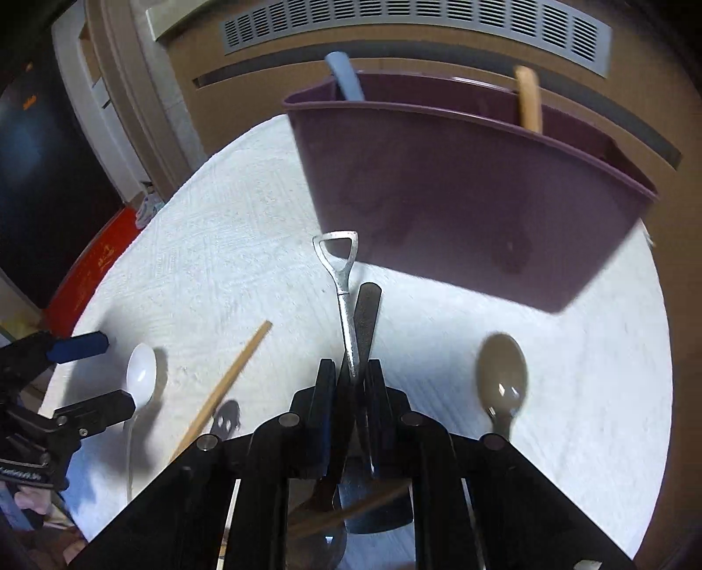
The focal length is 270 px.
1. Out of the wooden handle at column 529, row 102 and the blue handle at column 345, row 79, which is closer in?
wooden handle
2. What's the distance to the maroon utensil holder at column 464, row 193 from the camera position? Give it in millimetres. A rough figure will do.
103
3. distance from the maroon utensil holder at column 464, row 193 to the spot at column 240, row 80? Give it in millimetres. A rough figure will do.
513
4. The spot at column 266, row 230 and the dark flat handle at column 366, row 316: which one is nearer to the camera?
dark flat handle at column 366, row 316
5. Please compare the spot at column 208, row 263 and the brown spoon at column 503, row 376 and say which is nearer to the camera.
brown spoon at column 503, row 376
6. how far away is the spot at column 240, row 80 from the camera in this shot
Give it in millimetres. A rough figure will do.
355
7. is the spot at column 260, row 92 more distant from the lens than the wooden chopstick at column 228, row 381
Yes.
